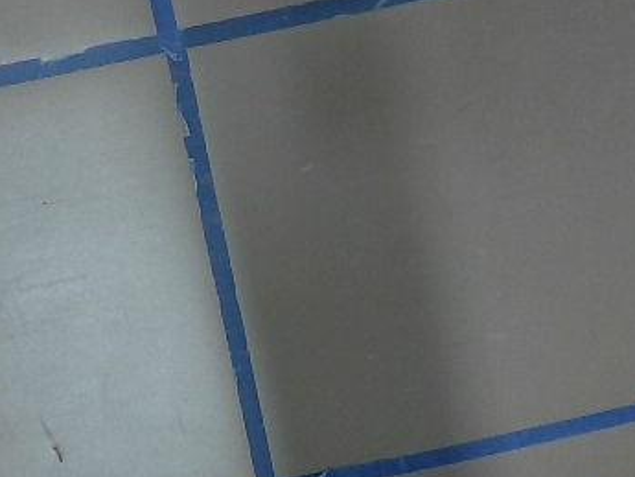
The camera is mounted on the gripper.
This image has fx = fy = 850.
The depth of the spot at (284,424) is 0.45 m.
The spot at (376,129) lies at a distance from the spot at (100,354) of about 0.18 m.
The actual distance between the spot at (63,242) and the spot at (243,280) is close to 0.09 m.
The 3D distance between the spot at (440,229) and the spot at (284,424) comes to 0.13 m.
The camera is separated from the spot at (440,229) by 0.44 m.
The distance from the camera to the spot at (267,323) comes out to 0.44 m.
